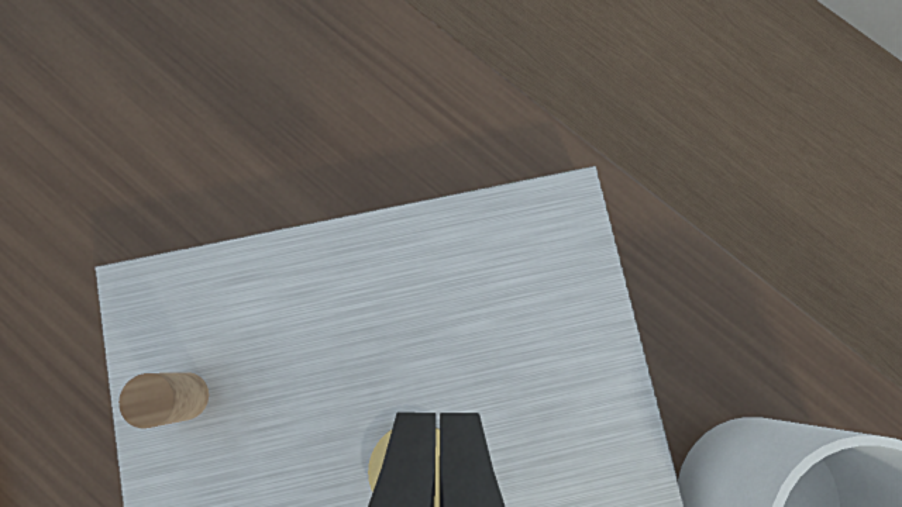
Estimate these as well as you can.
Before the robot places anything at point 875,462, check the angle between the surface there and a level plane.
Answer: roughly 90°
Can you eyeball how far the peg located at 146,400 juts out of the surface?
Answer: roughly 3.4 centimeters
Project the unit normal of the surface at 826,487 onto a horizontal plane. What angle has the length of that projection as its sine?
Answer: roughly 0°
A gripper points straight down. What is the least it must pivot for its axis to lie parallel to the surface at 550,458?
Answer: roughly 90°
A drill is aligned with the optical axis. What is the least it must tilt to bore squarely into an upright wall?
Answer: roughly 80°
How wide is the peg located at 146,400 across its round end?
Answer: roughly 1.8 centimeters
